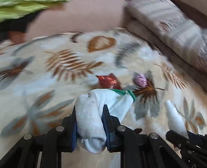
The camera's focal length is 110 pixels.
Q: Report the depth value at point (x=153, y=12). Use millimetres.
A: about 417 mm
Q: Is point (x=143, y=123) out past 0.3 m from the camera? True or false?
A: false
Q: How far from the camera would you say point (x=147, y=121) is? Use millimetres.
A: about 210 mm
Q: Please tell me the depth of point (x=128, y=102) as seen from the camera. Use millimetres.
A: about 128 mm
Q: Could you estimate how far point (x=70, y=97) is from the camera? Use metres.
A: about 0.217 m
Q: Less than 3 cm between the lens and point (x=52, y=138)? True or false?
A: false
